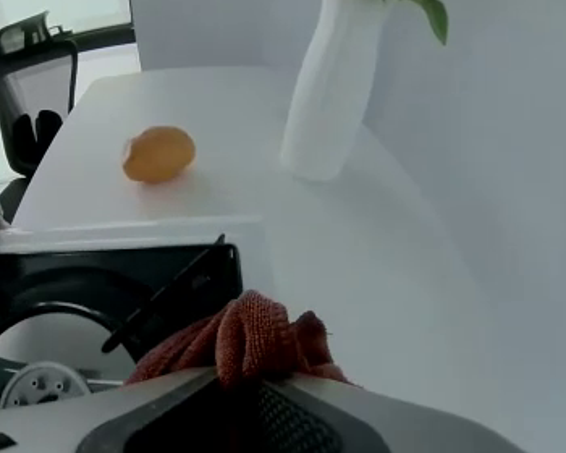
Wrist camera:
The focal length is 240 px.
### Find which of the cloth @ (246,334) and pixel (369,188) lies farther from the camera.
Pixel (369,188).

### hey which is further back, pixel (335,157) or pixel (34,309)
Pixel (335,157) is deeper.

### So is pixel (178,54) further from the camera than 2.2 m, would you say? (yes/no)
no

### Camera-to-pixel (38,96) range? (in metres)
The camera is 0.846 m from pixel (38,96).

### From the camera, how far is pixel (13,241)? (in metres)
Roughly 0.113 m from the viewpoint.

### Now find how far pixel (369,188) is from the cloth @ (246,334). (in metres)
Around 0.322 m.

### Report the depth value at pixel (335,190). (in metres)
The depth is 0.343 m.

